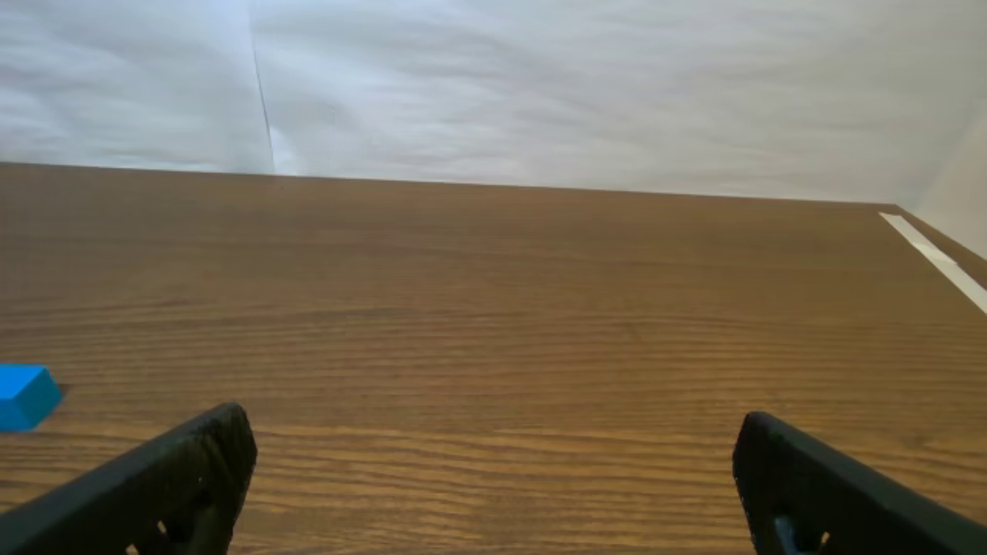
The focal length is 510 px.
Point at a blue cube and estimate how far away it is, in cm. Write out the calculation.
Pixel: (23, 395)
Edge pixels: (31, 364), (31, 429)
Size in pixels = 429 - 364 = 65 px
Physical size ≈ 3.7 cm
Depth = focal length * physical size / size in pixels = 510 * 3.7 / 65 = 29.0 cm
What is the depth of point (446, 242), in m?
0.498
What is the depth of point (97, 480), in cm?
7.1
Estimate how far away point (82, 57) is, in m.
0.537
